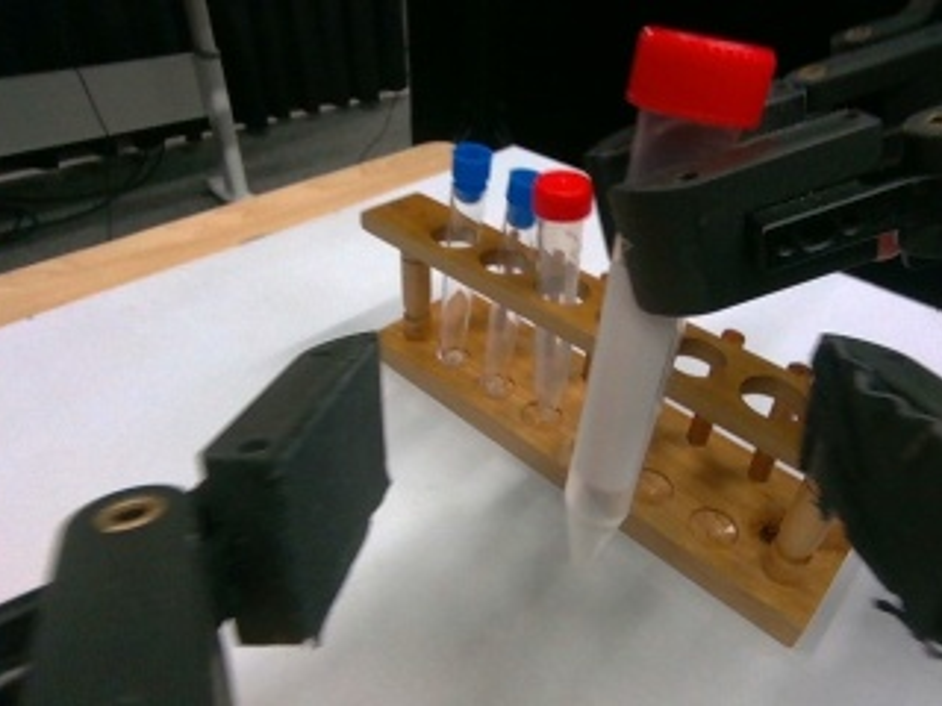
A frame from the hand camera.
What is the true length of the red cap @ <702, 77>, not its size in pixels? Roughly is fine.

~2 centimeters

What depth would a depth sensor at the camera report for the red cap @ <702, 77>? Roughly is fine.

~9 centimeters

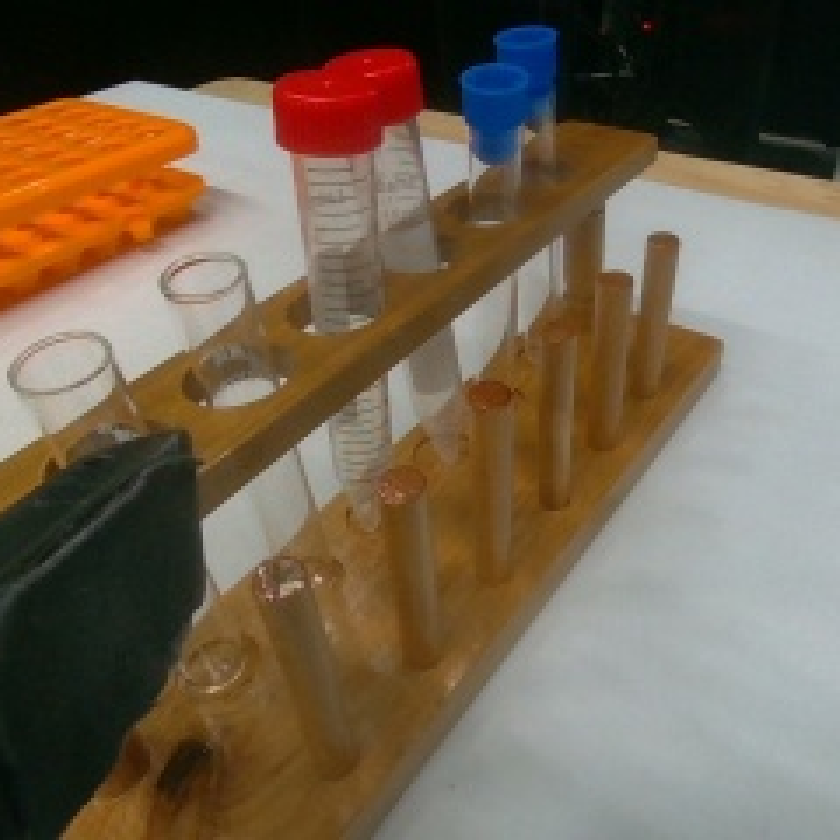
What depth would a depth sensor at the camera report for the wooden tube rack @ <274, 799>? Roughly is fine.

~16 centimeters

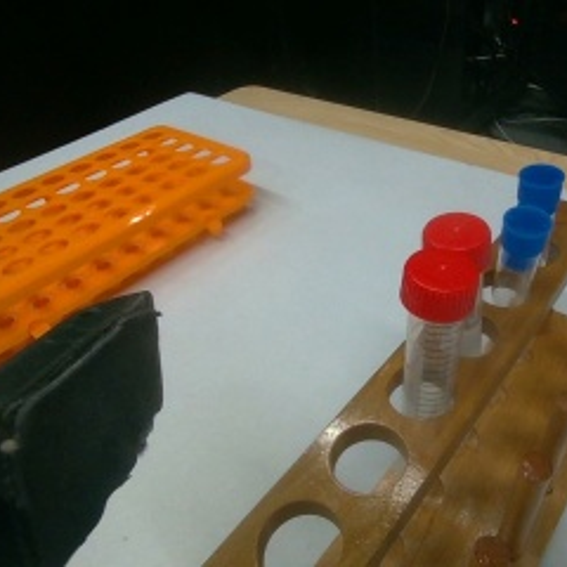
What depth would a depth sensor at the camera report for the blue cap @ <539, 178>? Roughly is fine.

~19 centimeters

